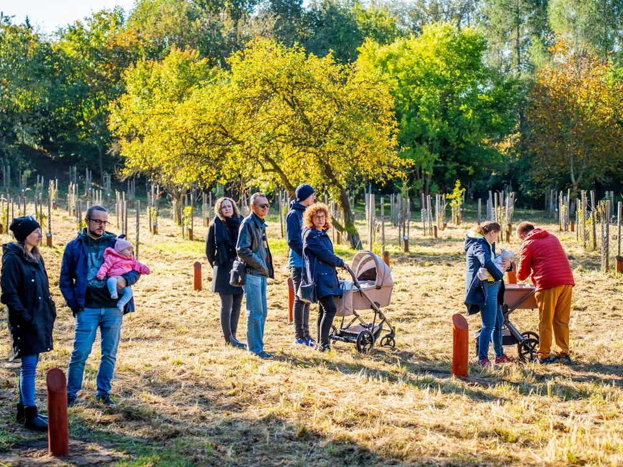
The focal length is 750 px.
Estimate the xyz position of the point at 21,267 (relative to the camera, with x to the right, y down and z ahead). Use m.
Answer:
(-2.05, 0.24, 5.25)

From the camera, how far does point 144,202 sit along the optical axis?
1448 inches

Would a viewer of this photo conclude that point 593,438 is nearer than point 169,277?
Yes

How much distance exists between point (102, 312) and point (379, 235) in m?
18.0

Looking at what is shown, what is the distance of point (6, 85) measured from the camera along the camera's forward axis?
4007 centimetres

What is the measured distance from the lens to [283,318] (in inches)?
413

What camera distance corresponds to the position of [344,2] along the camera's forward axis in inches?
2262

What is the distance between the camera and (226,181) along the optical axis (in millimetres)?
19789

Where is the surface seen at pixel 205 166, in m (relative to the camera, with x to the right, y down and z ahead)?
(-2.68, -1.70, 18.85)

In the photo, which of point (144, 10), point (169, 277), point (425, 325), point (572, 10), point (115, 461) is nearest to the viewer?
point (115, 461)

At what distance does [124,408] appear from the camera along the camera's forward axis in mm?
5893

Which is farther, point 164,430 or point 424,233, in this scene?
point 424,233

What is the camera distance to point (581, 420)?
571 centimetres

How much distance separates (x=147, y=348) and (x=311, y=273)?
7.05 feet

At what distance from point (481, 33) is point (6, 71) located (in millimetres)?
24645

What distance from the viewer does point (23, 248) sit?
17.4ft

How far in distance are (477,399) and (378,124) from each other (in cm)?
1257

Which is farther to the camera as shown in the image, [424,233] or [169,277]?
[424,233]

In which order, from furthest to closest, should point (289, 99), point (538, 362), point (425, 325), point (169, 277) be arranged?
point (289, 99) → point (169, 277) → point (425, 325) → point (538, 362)

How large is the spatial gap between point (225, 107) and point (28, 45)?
27274 millimetres

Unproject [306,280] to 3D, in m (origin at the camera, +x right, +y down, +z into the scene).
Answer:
(-0.05, 0.49, 7.83)

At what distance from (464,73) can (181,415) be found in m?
31.2

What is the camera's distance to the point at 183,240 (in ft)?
68.1
